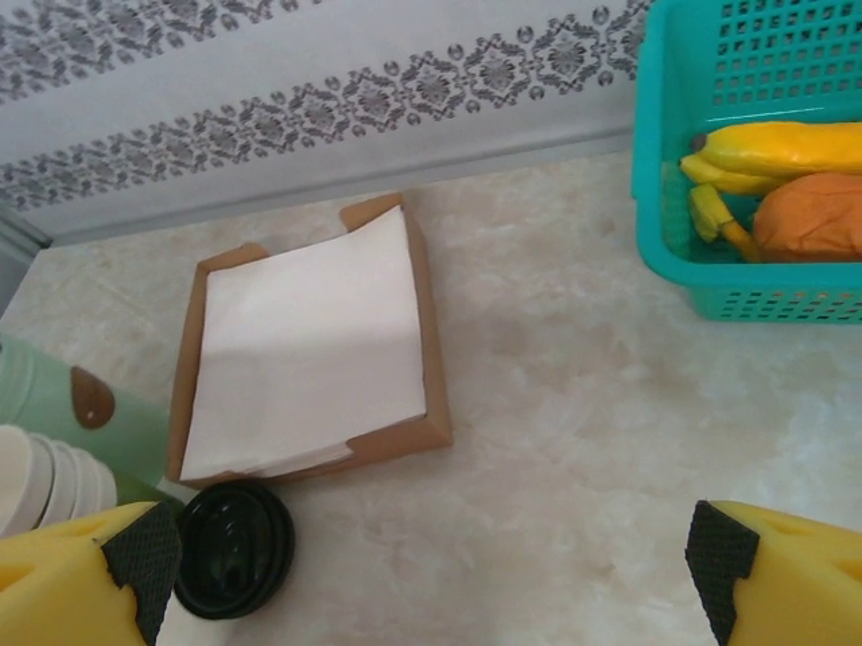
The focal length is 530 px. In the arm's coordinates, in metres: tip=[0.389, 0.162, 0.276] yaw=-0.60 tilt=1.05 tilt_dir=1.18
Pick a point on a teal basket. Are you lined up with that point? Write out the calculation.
Teal basket: at (674, 202)
Spot straight below the gripper: (590, 619)
Gap right in the image ≈ 0.099 m
Gap up in the image ≈ 0.234 m
Image right, in the arm's axes = (cos(yaw), sin(yaw)) = (cos(-0.60), sin(-0.60)) = (0.825, -0.565)
Image up, in the arm's axes = (-sin(yaw), cos(yaw)) = (0.565, 0.825)
Move = gap right × image right + gap up × image up = 0.099 × (0.825, -0.565) + 0.234 × (0.565, 0.825) = (0.214, 0.137) m
New position = tip + move = (0.389, 0.162) + (0.214, 0.137) = (0.603, 0.299) m
Distance to move = √(0.214² + 0.137²) = 0.254 m
Lined up (within 0.02 m)? 0.254 ≥ 0.02, so no
